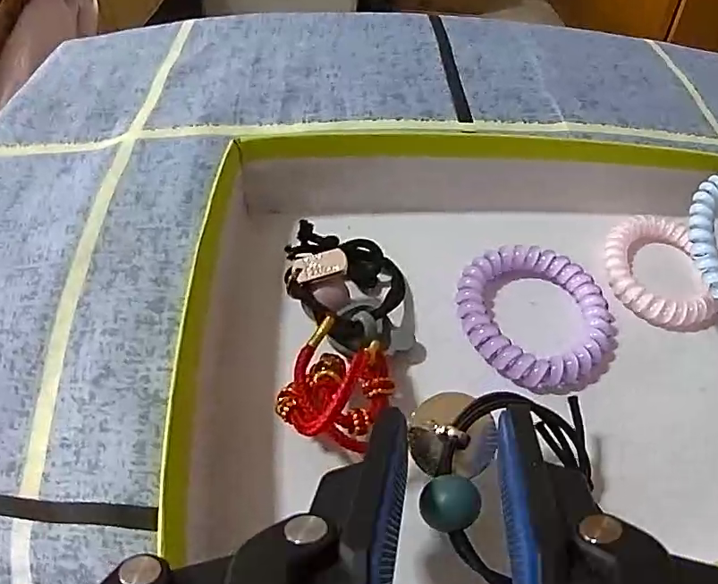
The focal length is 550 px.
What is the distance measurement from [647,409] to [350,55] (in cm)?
23.2

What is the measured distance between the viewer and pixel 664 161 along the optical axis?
19.1cm

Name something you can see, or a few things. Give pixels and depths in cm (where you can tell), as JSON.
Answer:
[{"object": "pink coil bracelet", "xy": [646, 275]}, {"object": "teal bead", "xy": [449, 503], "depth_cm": 11.0}, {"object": "purple coil bracelet", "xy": [534, 319]}, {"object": "light-blue coil bracelet", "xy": [705, 239]}]

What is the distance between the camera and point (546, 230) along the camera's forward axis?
0.202m

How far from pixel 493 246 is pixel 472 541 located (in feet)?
0.350

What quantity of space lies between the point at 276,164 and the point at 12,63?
51.9cm

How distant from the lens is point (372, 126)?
241 millimetres

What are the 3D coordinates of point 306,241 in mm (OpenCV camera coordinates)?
(-17, -16, 178)

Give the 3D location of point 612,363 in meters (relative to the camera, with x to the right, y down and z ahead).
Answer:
(0.082, 0.024, 0.164)

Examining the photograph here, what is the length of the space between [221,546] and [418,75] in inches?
9.28

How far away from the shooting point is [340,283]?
163mm

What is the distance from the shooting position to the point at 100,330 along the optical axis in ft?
0.560

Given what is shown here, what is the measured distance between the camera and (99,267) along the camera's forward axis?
0.616ft

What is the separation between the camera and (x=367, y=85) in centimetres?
26.2

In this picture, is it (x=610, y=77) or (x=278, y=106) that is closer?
(x=278, y=106)

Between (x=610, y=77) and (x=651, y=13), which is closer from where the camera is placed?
(x=610, y=77)

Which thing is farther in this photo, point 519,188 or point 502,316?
point 519,188

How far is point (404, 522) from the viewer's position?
0.442ft
